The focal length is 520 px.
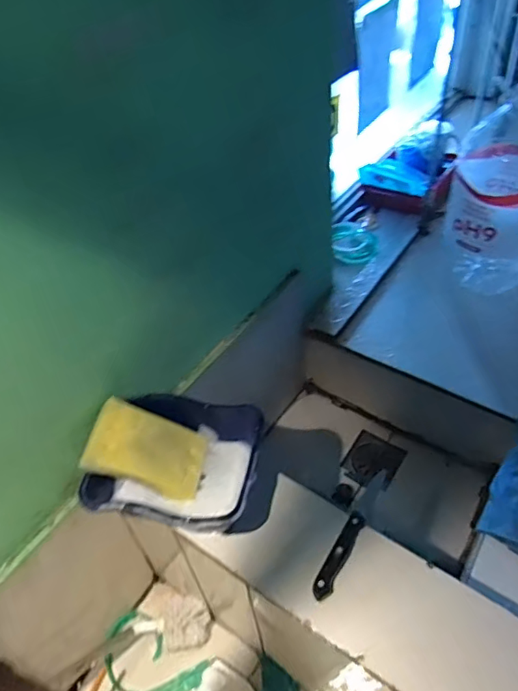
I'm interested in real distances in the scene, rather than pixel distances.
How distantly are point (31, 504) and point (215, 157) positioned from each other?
595 millimetres

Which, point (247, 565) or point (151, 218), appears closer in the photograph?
point (247, 565)

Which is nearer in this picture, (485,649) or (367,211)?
(485,649)

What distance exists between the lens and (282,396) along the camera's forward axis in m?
1.19

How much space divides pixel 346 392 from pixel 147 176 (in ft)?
2.16

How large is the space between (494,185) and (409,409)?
0.52 meters

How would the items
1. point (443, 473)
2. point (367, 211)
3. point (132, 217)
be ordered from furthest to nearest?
1. point (367, 211)
2. point (443, 473)
3. point (132, 217)

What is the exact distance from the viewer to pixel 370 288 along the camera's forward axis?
1184 millimetres

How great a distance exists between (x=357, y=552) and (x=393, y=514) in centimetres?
41.2

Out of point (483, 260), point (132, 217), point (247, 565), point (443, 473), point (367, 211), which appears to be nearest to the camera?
point (247, 565)

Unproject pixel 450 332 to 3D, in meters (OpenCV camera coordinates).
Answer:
(0.413, -0.028, 1.106)

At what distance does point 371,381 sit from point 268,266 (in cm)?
36.6

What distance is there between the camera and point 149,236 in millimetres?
842

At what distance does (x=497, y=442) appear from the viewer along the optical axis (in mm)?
996

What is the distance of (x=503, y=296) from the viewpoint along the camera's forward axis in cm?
117.0

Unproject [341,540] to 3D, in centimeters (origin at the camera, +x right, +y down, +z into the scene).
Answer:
(10.0, 23.3, 64.1)

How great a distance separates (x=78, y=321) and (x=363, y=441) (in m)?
0.68

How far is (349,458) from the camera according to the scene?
116.2 cm

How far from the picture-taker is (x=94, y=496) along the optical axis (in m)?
0.68

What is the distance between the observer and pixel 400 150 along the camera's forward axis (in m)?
1.47

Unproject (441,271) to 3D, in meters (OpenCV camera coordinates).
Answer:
(0.441, -0.179, 1.234)

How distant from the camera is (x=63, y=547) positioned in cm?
99.1

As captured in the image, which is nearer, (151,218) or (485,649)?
(485,649)
